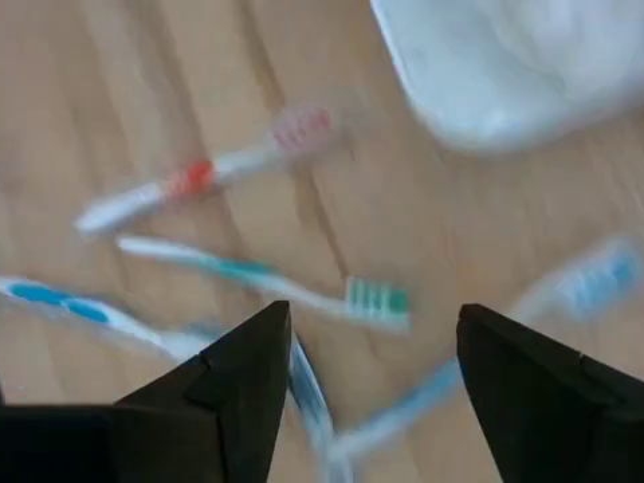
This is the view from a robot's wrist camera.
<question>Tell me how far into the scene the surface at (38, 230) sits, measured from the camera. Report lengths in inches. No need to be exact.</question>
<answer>~10 in</answer>
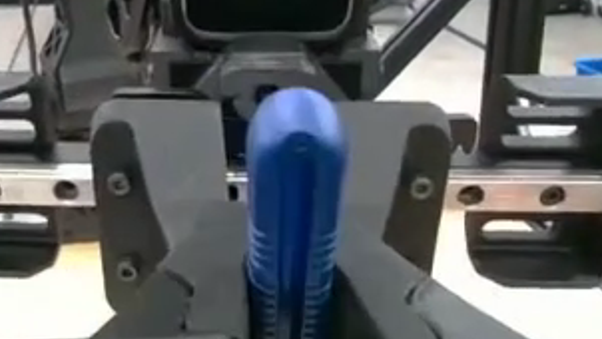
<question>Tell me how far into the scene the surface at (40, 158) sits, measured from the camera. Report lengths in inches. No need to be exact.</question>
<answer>~6 in</answer>
